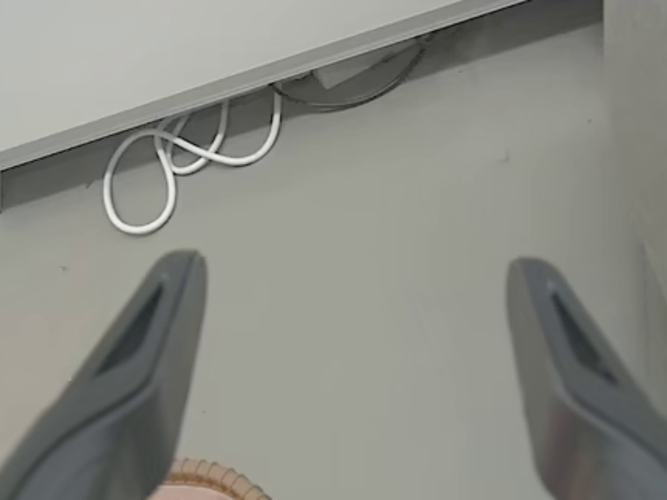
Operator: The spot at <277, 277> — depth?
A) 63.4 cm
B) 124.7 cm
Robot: A) 63.4 cm
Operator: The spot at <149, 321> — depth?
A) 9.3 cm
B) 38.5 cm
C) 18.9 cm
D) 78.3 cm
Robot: A) 9.3 cm
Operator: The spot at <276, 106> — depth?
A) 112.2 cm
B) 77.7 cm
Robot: B) 77.7 cm
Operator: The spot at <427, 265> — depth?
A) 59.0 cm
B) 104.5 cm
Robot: A) 59.0 cm
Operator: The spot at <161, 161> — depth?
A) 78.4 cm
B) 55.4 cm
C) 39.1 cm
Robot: A) 78.4 cm
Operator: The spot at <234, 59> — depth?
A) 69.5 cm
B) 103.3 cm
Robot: A) 69.5 cm
